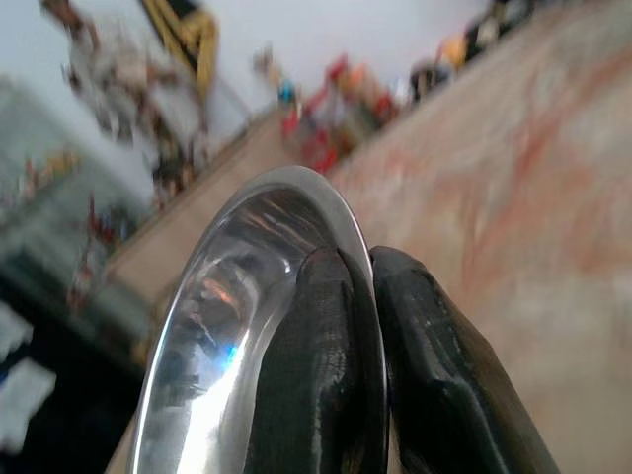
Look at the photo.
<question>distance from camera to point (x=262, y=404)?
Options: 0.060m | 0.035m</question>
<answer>0.060m</answer>
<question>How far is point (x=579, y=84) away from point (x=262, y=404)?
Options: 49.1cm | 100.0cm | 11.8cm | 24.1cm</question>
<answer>49.1cm</answer>
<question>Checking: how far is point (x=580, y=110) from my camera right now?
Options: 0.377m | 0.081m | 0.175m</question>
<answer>0.377m</answer>
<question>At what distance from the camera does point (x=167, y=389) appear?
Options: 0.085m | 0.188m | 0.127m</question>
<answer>0.188m</answer>
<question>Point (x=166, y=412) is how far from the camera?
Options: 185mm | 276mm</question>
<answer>185mm</answer>
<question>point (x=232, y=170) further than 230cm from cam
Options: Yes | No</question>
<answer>No</answer>
